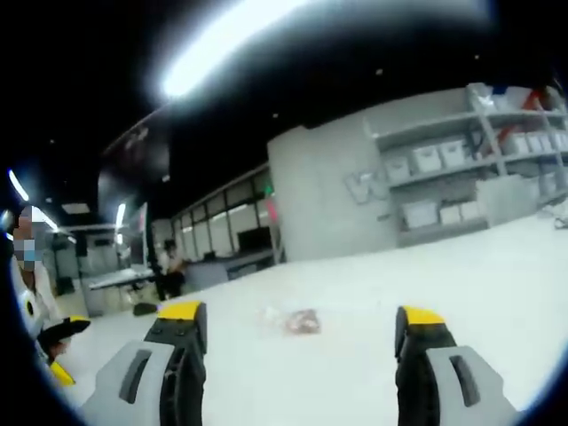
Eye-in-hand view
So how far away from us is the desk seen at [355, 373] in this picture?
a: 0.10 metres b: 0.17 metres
b
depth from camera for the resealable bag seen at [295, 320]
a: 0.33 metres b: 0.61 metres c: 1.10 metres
a
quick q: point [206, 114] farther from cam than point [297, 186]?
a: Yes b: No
b
